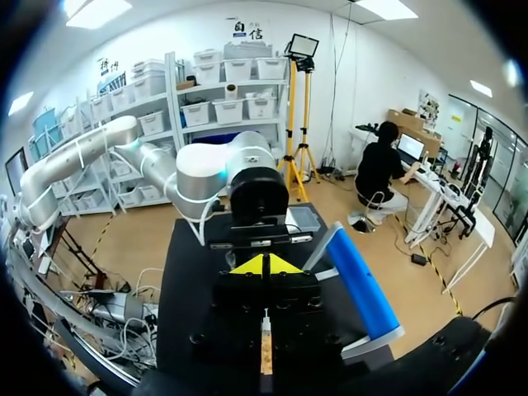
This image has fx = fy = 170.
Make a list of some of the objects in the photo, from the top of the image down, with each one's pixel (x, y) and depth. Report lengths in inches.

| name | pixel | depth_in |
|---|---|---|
| white storage bin | [209, 55] | 49.5 |
| white storage bin | [268, 68] | 54.3 |
| white storage bin | [237, 70] | 53.9 |
| white storage bin | [205, 73] | 53.2 |
| white storage bin | [144, 87] | 46.8 |
| white metal shelf | [197, 88] | 53.4 |
| white storage bin | [259, 108] | 62.7 |
| white storage bin | [227, 111] | 58.7 |
| white storage bin | [195, 115] | 60.1 |
| white storage bin | [153, 124] | 56.9 |
| white metal shelf | [214, 125] | 63.6 |
| laptop | [410, 149] | 57.9 |
| white storage bin | [149, 193] | 73.6 |
| white storage bin | [134, 196] | 69.7 |

